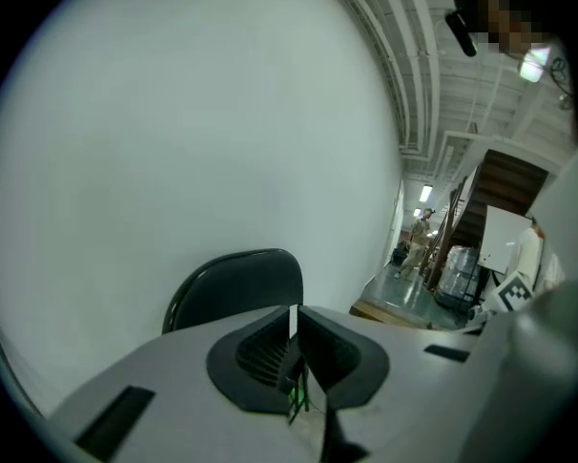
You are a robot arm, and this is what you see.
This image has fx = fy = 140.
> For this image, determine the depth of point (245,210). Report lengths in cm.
about 31.7 centimeters
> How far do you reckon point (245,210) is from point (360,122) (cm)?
about 79.1 centimeters
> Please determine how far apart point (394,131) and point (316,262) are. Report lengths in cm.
about 189.9 centimeters
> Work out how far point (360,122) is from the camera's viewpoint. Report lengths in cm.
about 63.2 centimeters
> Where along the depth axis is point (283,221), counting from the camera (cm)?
about 41.2 centimeters
